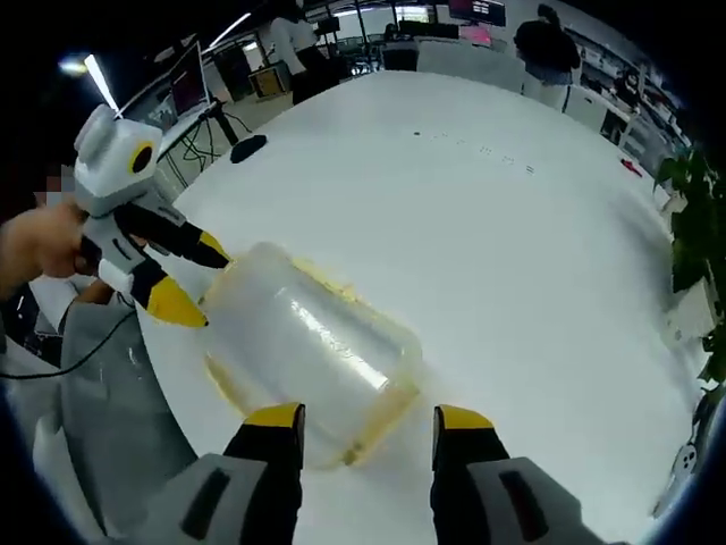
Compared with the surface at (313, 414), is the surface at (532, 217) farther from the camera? Yes.
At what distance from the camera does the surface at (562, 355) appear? 6.6in.
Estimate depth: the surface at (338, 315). 9.1in.
